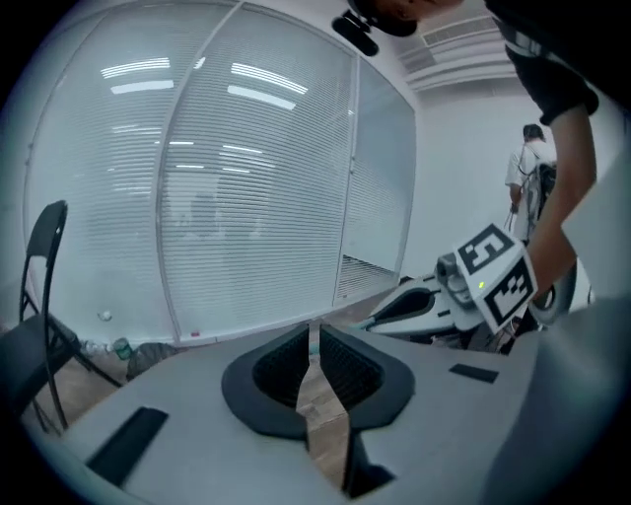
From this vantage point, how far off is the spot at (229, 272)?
Roughly 0.715 m.
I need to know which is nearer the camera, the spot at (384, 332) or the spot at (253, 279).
The spot at (384, 332) is in front.
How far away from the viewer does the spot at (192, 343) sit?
Approximately 0.618 m.
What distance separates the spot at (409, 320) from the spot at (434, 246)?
The distance is about 1.851 m.
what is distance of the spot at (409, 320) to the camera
0.138 m, roughly.
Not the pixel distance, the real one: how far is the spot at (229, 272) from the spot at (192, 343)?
roughly 0.486 m
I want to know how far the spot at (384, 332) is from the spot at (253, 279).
The distance is about 0.778 m.
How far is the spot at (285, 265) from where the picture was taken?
I'd say 0.883 m.
